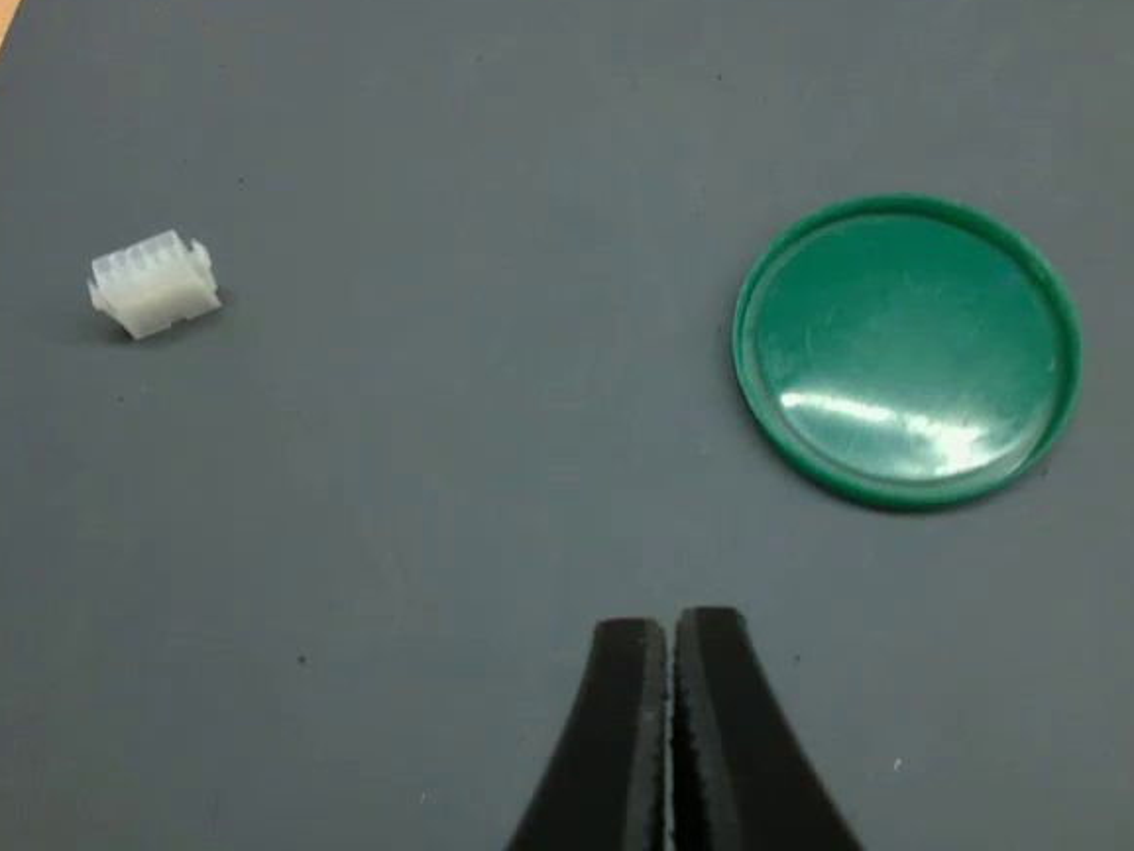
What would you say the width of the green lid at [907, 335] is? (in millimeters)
85
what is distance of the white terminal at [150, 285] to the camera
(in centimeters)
31.5
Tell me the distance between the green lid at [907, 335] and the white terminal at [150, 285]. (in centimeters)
19.7
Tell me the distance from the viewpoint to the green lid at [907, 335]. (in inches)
12.0
